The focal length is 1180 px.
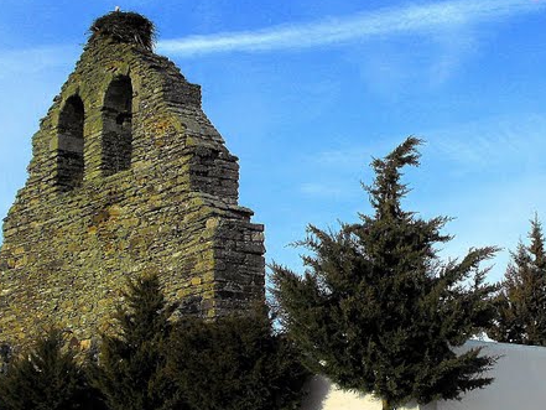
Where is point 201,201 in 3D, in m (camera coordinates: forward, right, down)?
(19.46, -1.16, -0.06)

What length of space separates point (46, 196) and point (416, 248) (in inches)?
444

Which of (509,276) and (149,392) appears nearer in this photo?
(149,392)

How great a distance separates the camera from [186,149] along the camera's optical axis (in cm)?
2003

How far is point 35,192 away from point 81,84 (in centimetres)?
251

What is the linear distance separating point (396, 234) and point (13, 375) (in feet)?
29.6

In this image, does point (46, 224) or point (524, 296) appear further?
point (524, 296)

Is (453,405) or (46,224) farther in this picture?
(46,224)

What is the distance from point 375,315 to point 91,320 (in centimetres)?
881

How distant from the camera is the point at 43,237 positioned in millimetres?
24128

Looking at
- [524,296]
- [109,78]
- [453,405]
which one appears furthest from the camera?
[524,296]

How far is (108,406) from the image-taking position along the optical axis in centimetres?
2021

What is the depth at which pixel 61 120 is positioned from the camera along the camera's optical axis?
2447 centimetres

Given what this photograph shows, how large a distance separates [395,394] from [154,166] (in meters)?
7.70

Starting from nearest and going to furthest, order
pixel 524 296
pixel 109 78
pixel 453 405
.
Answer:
pixel 453 405
pixel 109 78
pixel 524 296

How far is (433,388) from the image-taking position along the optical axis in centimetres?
1466

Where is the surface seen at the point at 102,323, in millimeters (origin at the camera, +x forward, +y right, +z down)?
(21728, -3054, 2143)

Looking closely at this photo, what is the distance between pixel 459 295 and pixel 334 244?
1.75 metres

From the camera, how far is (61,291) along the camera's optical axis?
2331 cm

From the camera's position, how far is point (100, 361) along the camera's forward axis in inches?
776

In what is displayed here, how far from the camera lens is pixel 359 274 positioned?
15.1m

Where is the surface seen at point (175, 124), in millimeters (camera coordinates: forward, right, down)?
(20478, -1657, -1377)

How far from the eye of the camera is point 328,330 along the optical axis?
49.1 feet
